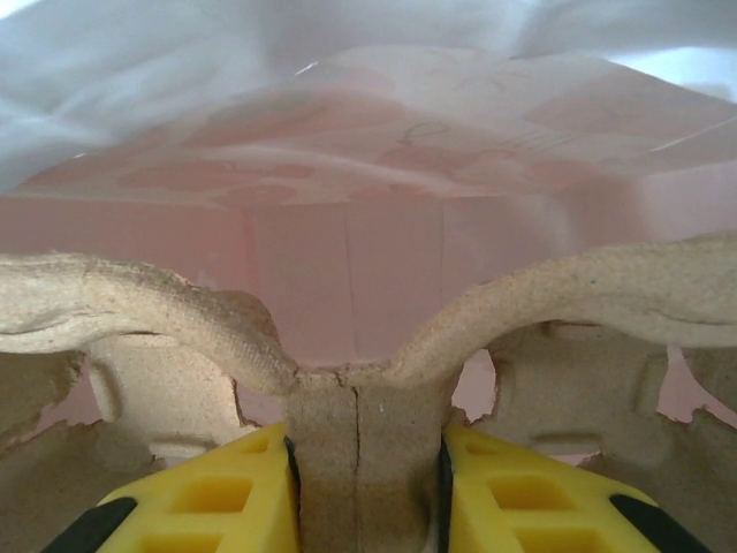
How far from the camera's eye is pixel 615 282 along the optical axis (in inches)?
2.40

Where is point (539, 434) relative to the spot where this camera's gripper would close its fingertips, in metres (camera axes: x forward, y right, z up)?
(0.001, 0.035, 0.002)

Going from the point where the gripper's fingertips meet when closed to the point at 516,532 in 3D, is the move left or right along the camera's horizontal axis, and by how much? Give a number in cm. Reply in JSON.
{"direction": "right", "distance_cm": 1.7}

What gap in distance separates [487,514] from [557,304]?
0.098 feet

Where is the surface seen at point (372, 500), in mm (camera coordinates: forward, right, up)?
(75, 2, -37)

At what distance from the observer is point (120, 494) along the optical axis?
6.4cm

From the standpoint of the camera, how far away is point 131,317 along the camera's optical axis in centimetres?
6.9

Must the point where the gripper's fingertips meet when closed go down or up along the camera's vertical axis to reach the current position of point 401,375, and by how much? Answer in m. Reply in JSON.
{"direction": "up", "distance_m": 0.020}

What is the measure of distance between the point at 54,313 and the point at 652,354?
0.347 feet

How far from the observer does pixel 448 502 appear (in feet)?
0.23

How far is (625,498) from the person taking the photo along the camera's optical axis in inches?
2.39

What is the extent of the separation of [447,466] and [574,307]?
32mm

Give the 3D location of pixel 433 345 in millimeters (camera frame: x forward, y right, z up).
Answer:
(67, 10, -10)

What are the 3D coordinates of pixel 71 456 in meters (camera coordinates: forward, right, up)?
(0.111, -0.072, -0.044)

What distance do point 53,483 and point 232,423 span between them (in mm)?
54

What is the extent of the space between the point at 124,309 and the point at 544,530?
0.07 metres

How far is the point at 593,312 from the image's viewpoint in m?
0.07

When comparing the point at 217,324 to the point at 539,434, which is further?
the point at 539,434

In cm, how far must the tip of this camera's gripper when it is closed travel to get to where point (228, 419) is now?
3.0

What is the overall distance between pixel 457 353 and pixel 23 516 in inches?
4.27

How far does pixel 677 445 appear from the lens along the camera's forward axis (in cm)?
9.7

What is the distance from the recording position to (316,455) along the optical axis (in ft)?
0.24

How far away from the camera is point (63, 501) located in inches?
4.39

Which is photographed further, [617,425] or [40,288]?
[617,425]

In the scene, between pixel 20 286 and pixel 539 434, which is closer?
pixel 20 286
